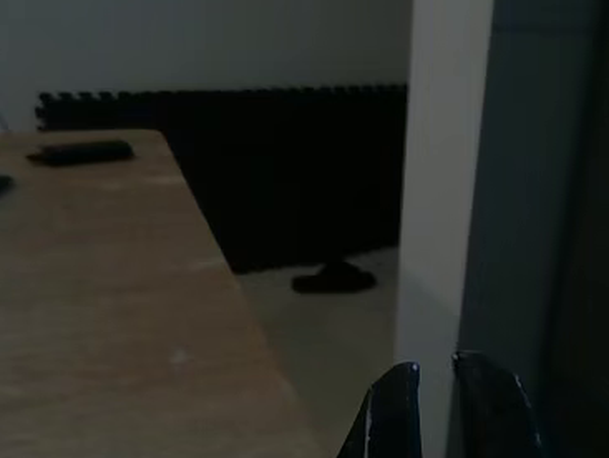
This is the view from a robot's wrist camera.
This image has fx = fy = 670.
the surface at x=435, y=25 depth (from camera):
709 millimeters
the surface at x=515, y=5 distance from lens:
630 millimeters
depth reading for the surface at x=591, y=190:
688 millimeters
the surface at x=563, y=102 range from camera:
687 millimeters
distance from camera to the surface at x=448, y=286:
751 millimeters
camera-to-surface at x=560, y=198 distance:
728 millimeters
the surface at x=492, y=178 camera depth:
686 millimeters
